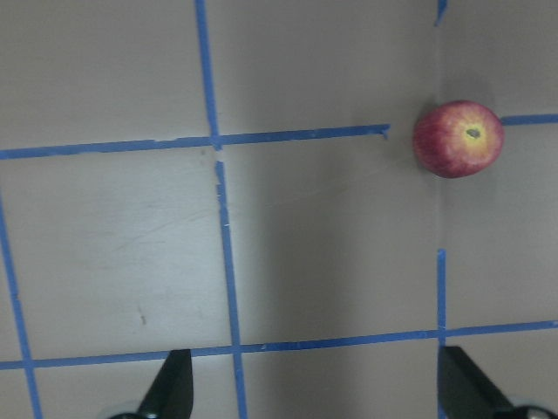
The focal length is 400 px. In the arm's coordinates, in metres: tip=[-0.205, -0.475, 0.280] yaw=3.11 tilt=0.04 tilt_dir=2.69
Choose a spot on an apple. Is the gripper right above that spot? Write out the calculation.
Apple: at (458, 139)
Spot straight below the gripper: (284, 229)
Error right in the picture ≈ 0.157 m
Error up in the picture ≈ 0.091 m
Picture right, in the arm's axes = (cos(yaw), sin(yaw)) = (cos(3.11), sin(3.11)) = (-1.000, 0.032)
Picture up, in the arm's axes = (-sin(yaw), cos(yaw)) = (-0.032, -1.000)
Move = error right × picture right + error up × picture up = 0.157 × (-1.000, 0.032) + 0.091 × (-0.032, -1.000) = (-0.160, -0.086) m
Goal = tip + move = (-0.205, -0.475) + (-0.160, -0.086) = (-0.365, -0.561) m
Distance to move = √((-0.160)² + (-0.086)²) = 0.182 m
Lined up (within 0.02 m)? 0.182 ≥ 0.02, so no
